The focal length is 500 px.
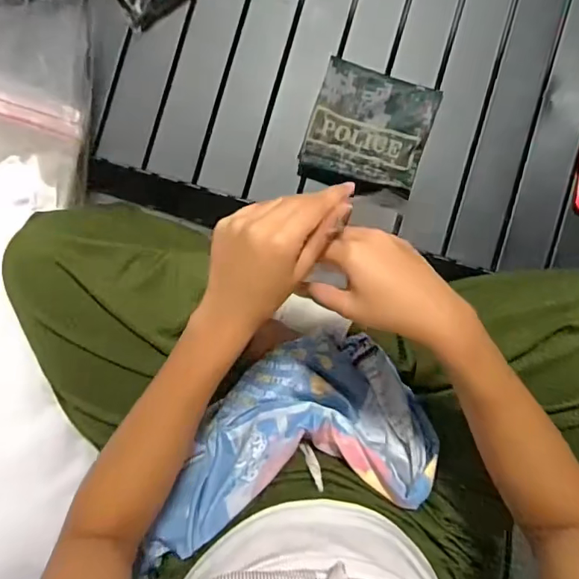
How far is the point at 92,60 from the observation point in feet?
1.68

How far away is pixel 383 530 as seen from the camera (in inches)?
17.36

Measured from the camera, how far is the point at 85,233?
0.42 m

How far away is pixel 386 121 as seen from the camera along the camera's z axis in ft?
1.78

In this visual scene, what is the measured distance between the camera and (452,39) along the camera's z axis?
562 mm

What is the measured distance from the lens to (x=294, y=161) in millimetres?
560

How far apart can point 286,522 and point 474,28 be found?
21.90 inches

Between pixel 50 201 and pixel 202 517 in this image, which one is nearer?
pixel 202 517

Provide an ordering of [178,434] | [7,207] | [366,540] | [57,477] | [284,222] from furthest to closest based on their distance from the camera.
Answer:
[7,207] → [57,477] → [366,540] → [178,434] → [284,222]

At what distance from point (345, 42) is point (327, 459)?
1.493ft

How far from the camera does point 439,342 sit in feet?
1.13

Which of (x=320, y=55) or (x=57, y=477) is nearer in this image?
(x=57, y=477)

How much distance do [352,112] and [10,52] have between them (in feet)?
1.21

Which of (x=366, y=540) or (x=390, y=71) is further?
(x=390, y=71)

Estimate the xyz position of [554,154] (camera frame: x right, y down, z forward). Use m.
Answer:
(0.299, -0.153, 0.560)

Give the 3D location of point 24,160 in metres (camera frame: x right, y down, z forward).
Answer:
(-0.295, -0.144, 0.551)

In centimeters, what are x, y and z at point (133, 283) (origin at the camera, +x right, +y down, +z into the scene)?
(-13.7, -0.6, 43.6)

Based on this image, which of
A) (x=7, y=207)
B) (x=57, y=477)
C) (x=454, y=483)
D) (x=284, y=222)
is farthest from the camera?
(x=454, y=483)

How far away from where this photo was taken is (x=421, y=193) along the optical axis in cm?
56.1

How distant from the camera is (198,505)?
456 mm

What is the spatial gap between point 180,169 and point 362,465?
1.228ft

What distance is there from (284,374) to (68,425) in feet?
0.71

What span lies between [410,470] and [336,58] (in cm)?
44.2
